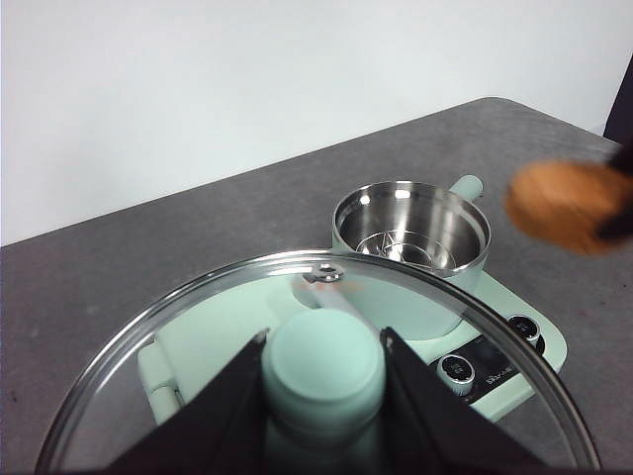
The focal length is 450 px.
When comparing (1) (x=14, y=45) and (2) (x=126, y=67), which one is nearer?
(1) (x=14, y=45)

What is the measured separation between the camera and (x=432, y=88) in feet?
3.172

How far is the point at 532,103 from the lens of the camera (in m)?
1.206

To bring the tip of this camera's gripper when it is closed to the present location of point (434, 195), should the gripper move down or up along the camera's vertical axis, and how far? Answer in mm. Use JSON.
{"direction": "up", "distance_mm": 77}

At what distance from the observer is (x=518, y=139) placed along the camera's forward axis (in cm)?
90.5

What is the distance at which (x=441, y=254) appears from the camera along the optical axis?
0.491 meters

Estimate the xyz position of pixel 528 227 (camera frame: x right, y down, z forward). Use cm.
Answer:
(14.1, -0.8, 31.2)

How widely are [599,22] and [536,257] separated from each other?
915mm

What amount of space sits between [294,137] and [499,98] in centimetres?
54.8

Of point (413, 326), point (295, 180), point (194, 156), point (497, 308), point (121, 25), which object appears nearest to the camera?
point (413, 326)

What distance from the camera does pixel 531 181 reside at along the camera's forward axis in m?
0.302

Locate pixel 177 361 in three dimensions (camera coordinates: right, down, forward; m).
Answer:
(-0.051, 0.043, 0.158)

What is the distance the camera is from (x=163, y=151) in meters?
0.709

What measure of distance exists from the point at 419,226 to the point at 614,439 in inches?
10.89

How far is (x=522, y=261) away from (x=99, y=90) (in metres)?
0.622

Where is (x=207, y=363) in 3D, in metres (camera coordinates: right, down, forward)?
(-0.041, 0.044, 0.158)

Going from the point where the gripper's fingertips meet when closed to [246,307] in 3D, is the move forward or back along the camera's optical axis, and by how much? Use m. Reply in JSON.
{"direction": "forward", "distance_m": 0.043}

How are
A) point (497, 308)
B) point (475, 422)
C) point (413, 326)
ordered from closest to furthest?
1. point (475, 422)
2. point (413, 326)
3. point (497, 308)

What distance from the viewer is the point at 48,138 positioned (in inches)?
23.89

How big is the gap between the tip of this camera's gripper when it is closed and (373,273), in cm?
5.7

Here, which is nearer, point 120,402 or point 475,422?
point 475,422

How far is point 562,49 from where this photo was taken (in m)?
1.151

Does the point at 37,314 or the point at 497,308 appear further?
the point at 37,314

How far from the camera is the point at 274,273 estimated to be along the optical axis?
16.9cm

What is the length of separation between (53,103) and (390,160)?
54.1cm

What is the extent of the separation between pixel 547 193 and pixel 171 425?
28.1 centimetres

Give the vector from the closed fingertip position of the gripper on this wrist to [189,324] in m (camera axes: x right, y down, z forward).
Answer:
(-0.049, 0.001, 0.039)
